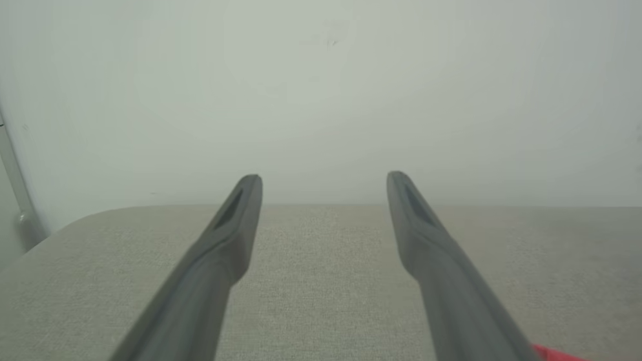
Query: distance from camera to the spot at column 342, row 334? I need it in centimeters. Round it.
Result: 28 centimeters
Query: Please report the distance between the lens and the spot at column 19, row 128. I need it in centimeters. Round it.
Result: 66 centimeters
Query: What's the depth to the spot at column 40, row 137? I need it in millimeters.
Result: 665 millimeters
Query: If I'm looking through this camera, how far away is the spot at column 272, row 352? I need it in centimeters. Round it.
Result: 27 centimeters
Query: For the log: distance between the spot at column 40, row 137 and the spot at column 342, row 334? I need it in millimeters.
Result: 746 millimeters
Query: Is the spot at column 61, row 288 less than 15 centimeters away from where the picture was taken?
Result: no
